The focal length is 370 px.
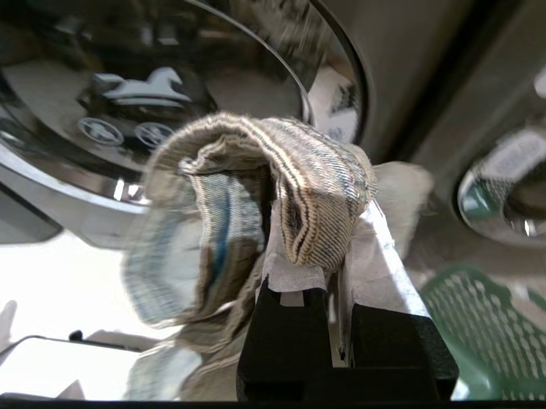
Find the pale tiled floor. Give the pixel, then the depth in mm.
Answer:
(24, 284), 970 mm

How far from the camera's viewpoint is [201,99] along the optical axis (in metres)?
0.447

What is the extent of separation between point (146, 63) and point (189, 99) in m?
0.064

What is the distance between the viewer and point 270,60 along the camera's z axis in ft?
1.254

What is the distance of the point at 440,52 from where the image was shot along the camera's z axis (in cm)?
38.6

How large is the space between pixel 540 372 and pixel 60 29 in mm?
1019

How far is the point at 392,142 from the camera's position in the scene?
0.556 m

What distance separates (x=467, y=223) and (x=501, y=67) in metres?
0.371

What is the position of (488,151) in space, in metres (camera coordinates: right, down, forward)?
(0.284, -0.070, 0.473)

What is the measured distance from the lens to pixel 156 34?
0.362 meters

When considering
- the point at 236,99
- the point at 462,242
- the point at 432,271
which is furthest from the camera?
the point at 432,271

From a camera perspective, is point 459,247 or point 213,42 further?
point 459,247

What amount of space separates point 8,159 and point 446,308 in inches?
35.88

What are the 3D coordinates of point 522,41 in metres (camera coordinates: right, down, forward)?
(0.236, -0.155, 0.336)

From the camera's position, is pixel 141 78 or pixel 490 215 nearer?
pixel 141 78

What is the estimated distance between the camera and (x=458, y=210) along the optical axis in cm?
63.4

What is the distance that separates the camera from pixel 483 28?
1.187ft

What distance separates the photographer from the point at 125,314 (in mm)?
944
